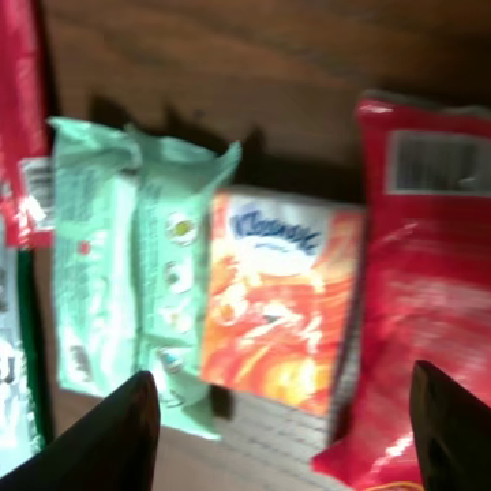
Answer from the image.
gripper needs to line up with the pale green wipes pack near (186, 171). which way should it move sideways, left or right?
Answer: Left.
The pale green wipes pack near (186, 171) is where the orange Kleenex pack near (285, 236) has to end up. Which way does it move, left or right?
Answer: Left.
